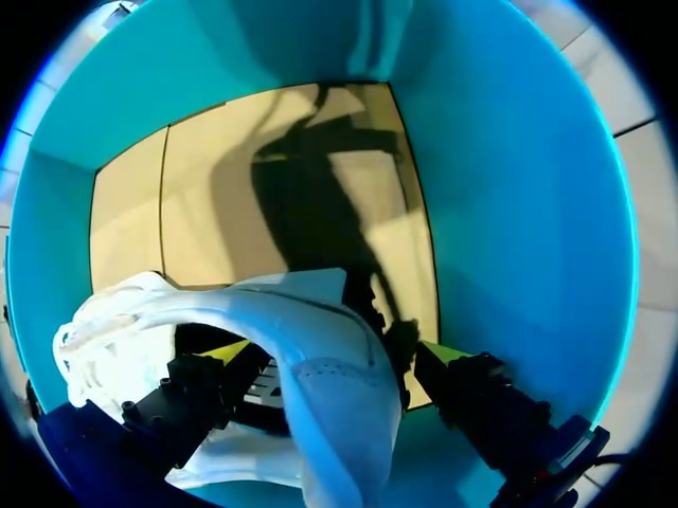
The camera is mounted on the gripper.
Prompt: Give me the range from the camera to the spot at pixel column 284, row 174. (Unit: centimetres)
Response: 15 centimeters

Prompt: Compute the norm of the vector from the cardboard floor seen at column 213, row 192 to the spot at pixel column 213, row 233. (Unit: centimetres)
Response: 3 centimeters

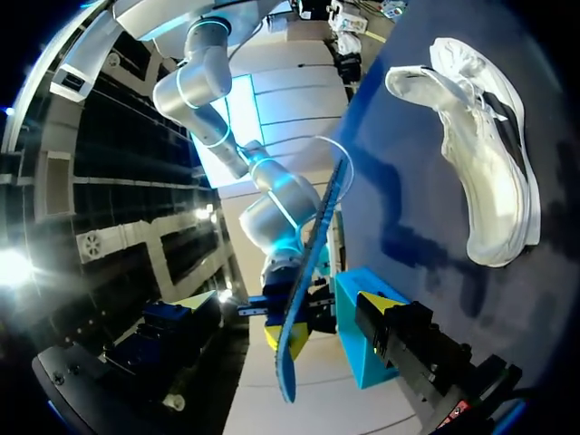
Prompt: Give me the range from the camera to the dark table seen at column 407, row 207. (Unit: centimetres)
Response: 40 centimeters

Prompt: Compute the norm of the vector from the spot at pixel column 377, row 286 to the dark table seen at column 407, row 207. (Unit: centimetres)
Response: 28 centimeters

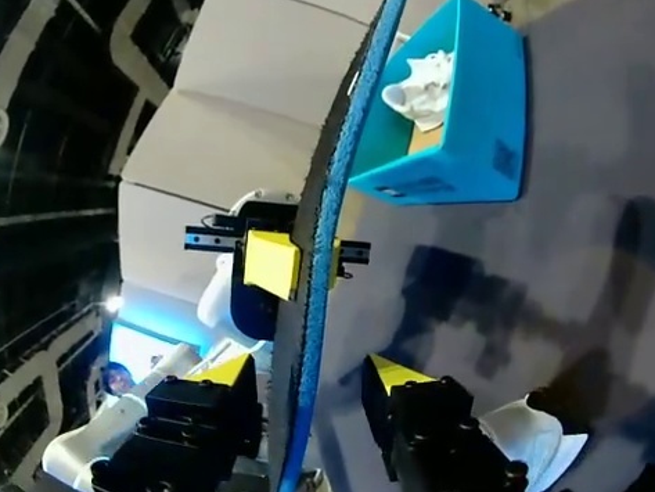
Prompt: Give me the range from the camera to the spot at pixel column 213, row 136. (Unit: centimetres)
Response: 155 centimeters

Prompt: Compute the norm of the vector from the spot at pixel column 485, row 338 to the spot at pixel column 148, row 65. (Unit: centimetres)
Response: 565 centimeters

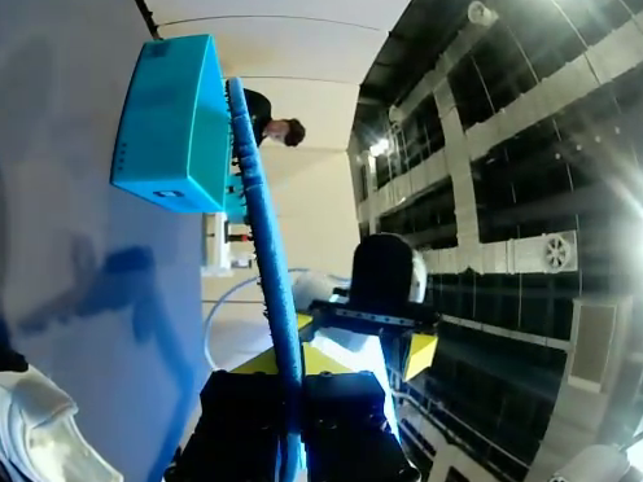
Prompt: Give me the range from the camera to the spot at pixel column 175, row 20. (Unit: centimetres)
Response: 128 centimeters

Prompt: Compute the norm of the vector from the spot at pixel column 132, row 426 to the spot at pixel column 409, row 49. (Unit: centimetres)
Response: 535 centimeters

